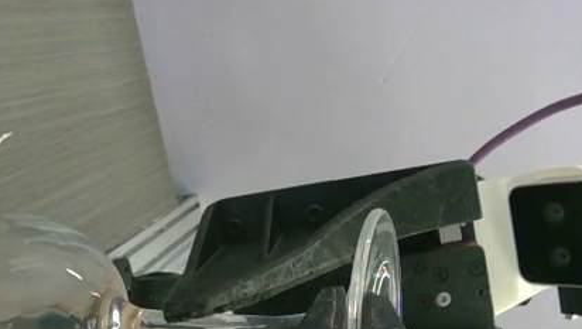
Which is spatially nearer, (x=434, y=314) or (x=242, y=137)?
(x=434, y=314)

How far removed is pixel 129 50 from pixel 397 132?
0.363 meters

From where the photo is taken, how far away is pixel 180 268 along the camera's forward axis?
87.4 cm

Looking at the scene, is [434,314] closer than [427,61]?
Yes

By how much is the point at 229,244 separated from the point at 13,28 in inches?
20.11

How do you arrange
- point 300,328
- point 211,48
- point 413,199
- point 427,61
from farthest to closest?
point 211,48, point 427,61, point 413,199, point 300,328

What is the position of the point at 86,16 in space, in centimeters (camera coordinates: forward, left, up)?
(75.1, 23.2, 16.8)

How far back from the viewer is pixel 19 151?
24.49 inches

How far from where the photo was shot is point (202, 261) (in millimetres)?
196

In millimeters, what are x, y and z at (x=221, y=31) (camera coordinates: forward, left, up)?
(853, 90, 175)

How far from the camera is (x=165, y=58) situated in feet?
2.905

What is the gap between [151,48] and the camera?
876mm

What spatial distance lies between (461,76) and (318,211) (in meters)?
0.605

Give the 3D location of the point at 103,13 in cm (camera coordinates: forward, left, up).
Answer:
(78.3, 22.2, 17.9)

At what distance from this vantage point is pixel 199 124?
896 mm

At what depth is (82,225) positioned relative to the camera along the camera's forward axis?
69.5 cm

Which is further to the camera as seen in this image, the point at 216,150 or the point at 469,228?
the point at 216,150

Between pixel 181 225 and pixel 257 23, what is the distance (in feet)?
0.992

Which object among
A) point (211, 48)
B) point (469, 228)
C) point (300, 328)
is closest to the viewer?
point (300, 328)

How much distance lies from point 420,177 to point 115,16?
0.670m

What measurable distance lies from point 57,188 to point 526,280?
21.23 inches

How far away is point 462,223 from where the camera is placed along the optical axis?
0.770 feet

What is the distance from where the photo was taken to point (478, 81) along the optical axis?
2.547ft
